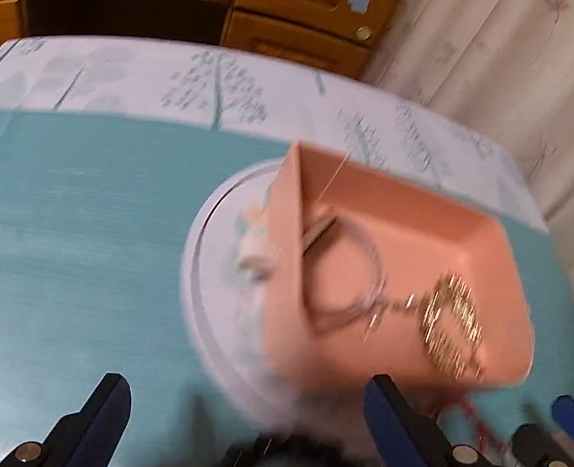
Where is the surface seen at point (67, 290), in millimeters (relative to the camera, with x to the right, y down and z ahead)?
(-113, 27, 161)

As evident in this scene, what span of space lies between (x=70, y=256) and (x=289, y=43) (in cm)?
75.5

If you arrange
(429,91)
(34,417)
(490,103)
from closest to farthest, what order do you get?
(34,417) < (490,103) < (429,91)

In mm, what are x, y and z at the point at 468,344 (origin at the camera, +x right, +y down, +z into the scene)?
(134, 75, 230)

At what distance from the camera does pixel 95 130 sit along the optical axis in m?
0.225

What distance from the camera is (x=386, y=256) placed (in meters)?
0.245

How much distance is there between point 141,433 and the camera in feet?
0.449

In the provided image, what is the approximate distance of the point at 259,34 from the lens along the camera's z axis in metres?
0.738

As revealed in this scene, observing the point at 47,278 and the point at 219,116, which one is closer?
the point at 47,278

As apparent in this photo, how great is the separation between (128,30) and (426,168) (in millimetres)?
756

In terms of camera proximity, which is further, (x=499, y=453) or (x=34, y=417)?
(x=499, y=453)

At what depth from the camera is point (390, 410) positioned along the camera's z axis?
8.8 cm

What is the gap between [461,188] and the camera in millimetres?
340

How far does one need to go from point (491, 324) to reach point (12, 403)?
1.005 feet

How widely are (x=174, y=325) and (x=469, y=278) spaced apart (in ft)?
0.746

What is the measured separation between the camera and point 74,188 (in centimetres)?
19.5

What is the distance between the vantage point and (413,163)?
1.073ft

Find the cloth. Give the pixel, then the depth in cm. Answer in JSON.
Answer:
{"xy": [39, 251], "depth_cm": 16.6}
